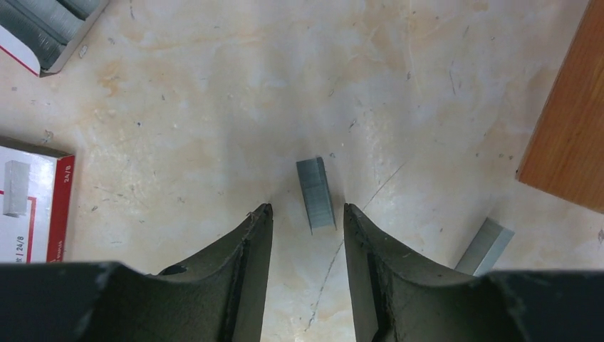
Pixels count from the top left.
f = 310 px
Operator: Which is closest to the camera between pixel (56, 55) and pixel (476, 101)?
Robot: pixel (56, 55)
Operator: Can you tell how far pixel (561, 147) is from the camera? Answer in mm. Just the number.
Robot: 136
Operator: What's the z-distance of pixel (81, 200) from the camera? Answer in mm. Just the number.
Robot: 146
